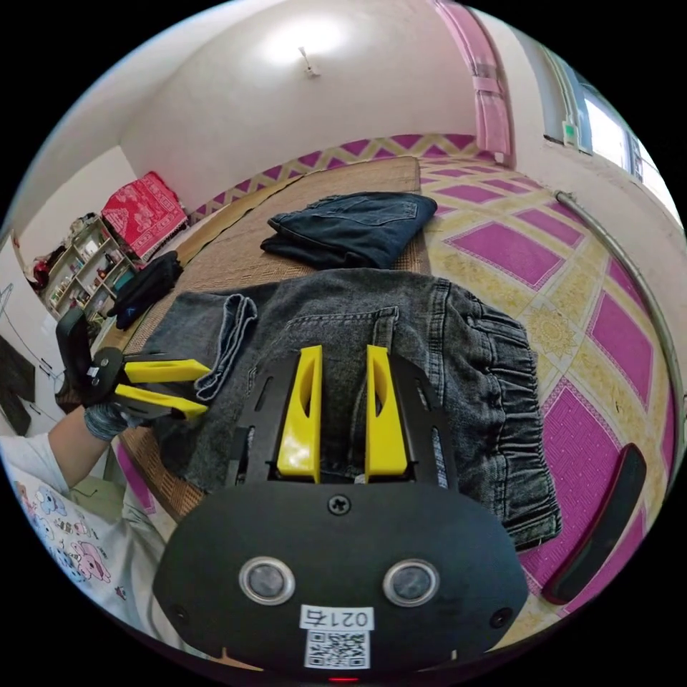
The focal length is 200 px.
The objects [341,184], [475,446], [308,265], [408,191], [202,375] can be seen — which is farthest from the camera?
[341,184]

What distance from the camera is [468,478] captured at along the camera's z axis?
123 mm

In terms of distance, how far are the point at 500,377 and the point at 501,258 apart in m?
0.270

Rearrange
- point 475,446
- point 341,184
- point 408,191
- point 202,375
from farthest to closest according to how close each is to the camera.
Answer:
point 341,184, point 408,191, point 202,375, point 475,446

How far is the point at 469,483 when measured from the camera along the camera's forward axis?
12.1 centimetres

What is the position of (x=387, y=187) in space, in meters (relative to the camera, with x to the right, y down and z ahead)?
(0.160, -0.651, 0.656)

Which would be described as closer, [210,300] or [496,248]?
[496,248]

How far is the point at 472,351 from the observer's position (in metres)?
0.170

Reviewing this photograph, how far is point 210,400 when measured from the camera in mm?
256

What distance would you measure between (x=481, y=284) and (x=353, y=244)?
21.5 cm

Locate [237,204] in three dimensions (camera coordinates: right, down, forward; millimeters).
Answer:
(-1116, -1478, 1571)

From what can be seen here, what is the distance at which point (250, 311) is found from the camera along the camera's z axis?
32.0 centimetres

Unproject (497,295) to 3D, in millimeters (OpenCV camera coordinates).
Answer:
(220, -80, 245)

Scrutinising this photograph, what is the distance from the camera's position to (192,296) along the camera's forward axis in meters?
0.470

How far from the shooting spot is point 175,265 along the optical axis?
2.275 ft

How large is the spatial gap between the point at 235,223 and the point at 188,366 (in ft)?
3.743

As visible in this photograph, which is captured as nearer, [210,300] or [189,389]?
[189,389]

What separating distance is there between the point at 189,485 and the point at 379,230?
1.601ft

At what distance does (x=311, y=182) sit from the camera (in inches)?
44.94

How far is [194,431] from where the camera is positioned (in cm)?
23.4

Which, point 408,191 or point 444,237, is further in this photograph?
point 408,191

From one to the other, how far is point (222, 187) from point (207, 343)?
280.6 centimetres

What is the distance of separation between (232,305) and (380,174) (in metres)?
1.068
